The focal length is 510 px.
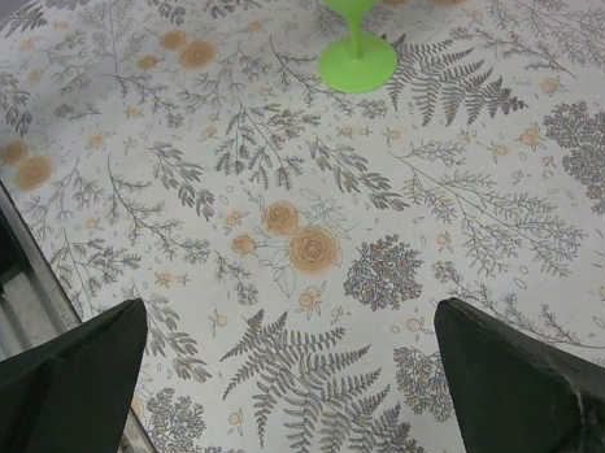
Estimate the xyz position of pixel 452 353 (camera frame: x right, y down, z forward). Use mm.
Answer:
(40, 34, 136)

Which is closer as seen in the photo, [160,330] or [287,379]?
[287,379]

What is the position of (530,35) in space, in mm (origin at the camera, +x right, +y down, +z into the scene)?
(211, -177, 478)

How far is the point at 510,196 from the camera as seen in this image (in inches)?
15.85

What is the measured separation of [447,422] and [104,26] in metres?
0.541

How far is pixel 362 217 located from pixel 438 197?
2.45 inches

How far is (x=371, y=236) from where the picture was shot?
1.326 ft

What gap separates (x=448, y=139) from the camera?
1.433 ft

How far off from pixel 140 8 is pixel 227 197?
11.53 inches

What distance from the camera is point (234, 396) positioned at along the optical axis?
1.181ft

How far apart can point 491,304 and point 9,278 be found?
398 millimetres

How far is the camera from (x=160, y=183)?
461mm

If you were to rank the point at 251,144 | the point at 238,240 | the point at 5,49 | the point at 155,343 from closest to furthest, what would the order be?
the point at 155,343, the point at 238,240, the point at 251,144, the point at 5,49

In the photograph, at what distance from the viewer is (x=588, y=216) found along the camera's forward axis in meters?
0.386

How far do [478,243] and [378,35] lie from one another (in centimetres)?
24.1

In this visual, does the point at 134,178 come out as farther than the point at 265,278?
Yes

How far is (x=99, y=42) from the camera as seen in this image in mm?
568

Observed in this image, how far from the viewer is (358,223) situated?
0.411 meters

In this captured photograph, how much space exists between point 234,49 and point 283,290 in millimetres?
273

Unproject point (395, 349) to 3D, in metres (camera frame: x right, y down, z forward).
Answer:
(0.066, 0.088, 0.359)

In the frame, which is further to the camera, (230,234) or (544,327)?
(230,234)

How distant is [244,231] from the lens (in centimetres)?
42.3

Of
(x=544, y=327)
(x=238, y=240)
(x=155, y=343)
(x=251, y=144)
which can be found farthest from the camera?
(x=251, y=144)
